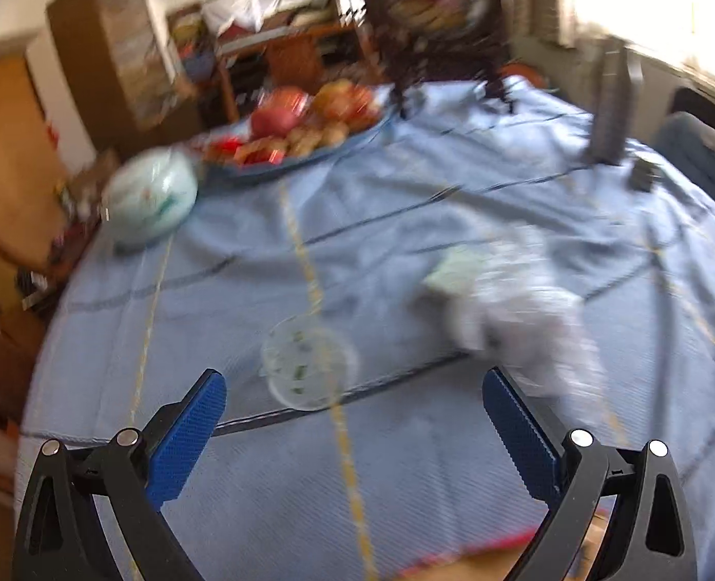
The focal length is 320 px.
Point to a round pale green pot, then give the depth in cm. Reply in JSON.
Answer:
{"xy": [149, 200], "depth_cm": 29.0}

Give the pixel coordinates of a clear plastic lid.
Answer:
(309,368)

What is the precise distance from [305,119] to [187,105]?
2.665 meters

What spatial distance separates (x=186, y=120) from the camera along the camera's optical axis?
2142 millimetres

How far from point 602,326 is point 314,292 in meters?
0.215

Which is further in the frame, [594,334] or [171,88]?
[171,88]

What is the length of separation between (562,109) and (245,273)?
64.3cm

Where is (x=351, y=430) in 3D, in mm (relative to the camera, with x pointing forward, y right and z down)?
(162, -3, 77)

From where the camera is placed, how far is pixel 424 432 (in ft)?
0.509

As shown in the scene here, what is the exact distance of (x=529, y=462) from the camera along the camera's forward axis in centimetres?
7.0

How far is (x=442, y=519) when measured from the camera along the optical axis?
4.77 inches

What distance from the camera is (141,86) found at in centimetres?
161.8

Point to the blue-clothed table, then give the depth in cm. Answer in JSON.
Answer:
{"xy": [262, 492], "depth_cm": 14.1}

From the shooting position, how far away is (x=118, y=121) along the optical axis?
1457 mm

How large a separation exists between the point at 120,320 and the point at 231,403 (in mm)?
170

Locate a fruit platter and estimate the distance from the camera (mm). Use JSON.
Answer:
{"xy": [297, 133], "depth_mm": 399}

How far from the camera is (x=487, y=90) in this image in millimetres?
493

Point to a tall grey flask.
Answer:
(611,108)

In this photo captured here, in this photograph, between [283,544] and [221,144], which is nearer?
[283,544]

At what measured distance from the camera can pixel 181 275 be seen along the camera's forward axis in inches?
10.83

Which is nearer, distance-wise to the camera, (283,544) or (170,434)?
(170,434)

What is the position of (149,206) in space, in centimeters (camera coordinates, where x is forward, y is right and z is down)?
(29.2, -23.4, -9.4)
